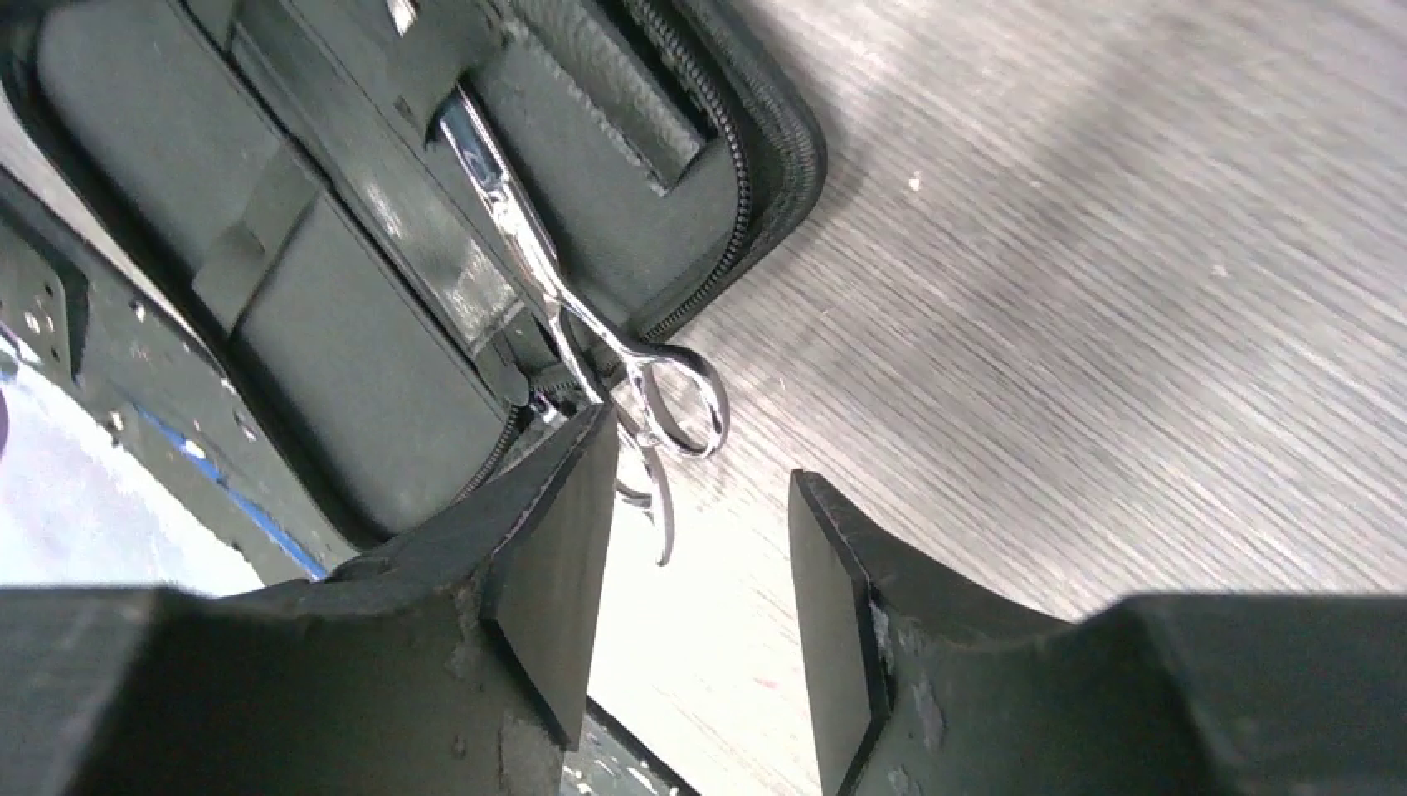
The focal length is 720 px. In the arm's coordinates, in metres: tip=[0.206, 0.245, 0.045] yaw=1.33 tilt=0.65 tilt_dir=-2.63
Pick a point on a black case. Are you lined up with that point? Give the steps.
Black case: pixel (226, 116)
Going straight down, the gripper lands at: (767, 412)
Error right in the image ≈ -0.178 m
Error up in the image ≈ 0.066 m
Image right, in the arm's axes = (cos(yaw), sin(yaw)) = (cos(1.33), sin(1.33)) = (0.238, 0.971)
Image up, in the arm's axes = (-sin(yaw), cos(yaw)) = (-0.971, 0.238)
Move = error right · image right + error up · image up = -0.178 · (0.238, 0.971) + 0.066 · (-0.971, 0.238) = (-0.106, -0.157) m
Target = tip + move = (0.206, 0.245) + (-0.106, -0.157) = (0.100, 0.088) m
Length of the move = √((-0.106)² + (-0.157)²) = 0.189 m
Lined up (within 0.02 m)? 0.189 ≥ 0.02, so no
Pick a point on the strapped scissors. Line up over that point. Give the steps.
Strapped scissors: pixel (652, 435)
Going straight down, the gripper lands at: (767, 412)
Error right in the image ≈ -0.030 m
Error up in the image ≈ -0.012 m
Image right, in the arm's axes = (cos(yaw), sin(yaw)) = (cos(1.33), sin(1.33)) = (0.238, 0.971)
Image up, in the arm's axes = (-sin(yaw), cos(yaw)) = (-0.971, 0.238)
Move = error right · image right + error up · image up = -0.030 · (0.238, 0.971) + (-0.012) · (-0.971, 0.238) = (0.005, -0.032) m
Target = tip + move = (0.206, 0.245) + (0.005, -0.032) = (0.211, 0.213) m
Length of the move = √(0.005² + (-0.032)²) = 0.032 m
Already lined up (within 0.02 m)? 0.032 ≥ 0.02, so no
